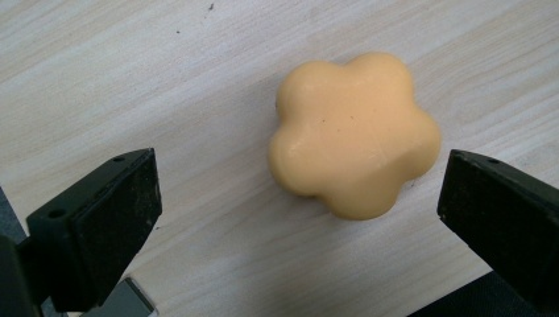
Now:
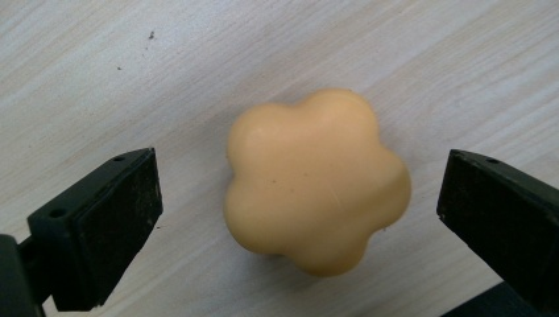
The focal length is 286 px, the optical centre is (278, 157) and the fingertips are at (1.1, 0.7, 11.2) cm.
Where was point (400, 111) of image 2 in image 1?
[424, 92]
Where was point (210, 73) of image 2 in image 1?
[259, 44]
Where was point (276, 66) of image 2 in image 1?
[318, 44]
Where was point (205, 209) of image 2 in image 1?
[240, 166]
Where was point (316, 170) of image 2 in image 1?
[359, 119]
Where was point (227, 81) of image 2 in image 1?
[274, 52]
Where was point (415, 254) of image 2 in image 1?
[433, 225]
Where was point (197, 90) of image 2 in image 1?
[245, 57]
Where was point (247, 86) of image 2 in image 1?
[291, 58]
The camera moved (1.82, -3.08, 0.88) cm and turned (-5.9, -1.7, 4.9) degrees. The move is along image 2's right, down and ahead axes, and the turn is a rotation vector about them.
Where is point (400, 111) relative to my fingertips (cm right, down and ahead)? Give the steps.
In image 1: (424, 92)
Lens distortion: small
Corrected for the turn = (424, 92) rotated by (5.9, 1.7, -4.9) degrees = (432, 45)
Disparity in y = 45 - 111 = -66 px
Pixels from centre = 45 - 157 = -112 px
Depth = (focal length · move down - pixels from centre · move ahead) / disparity = (286 · (-3.08) - (-112) · 0.88) / (-66) = (-880.88 - (-98.56)) / (-66) = -782.32 / (-66) = 11.9 cm
Right of the camera = (x - centre x) · depth / focal length = (400 - 278) · 11.9 / 286 = 5.1 cm
Down from the camera = (y - centre y) · depth / focal length = (111 - 157) · 11.9 / 286 = -1.9 cm
From the fingertips = (right, down, depth) - fingertips = (5.1, -1.9, 11.9) - (1.1, 0.7, 11.2) = (4.0, -2.6, 0.7) cm
Between the fingers? no
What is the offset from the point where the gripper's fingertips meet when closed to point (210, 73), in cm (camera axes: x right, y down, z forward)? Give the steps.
In image 1: (259, 44)
Lens distortion: small
Corrected for the turn = (259, 44) rotated by (5.9, 1.7, -4.9) degrees = (255, 11)
Disparity in y = 11 - 73 = -62 px
Pixels from centre = 11 - 157 = -146 px
Depth = (focal length · move down - pixels from centre · move ahead) / disparity = (286 · (-3.08) - (-146) · 0.88) / (-62) = (-880.88 - (-128.48)) / (-62) = -752.4 / (-62) = 12.1 cm
Right of the camera = (x - centre x) · depth / focal length = (210 - 278) · 12.1 / 286 = -2.9 cm
Down from the camera = (y - centre y) · depth / focal length = (73 - 157) · 12.1 / 286 = -3.6 cm
From the fingertips = (right, down, depth) - fingertips = (-2.9, -3.6, 12.1) - (1.1, 0.7, 11.2) = (-4.0, -4.3, 0.9) cm
Between the fingers? no
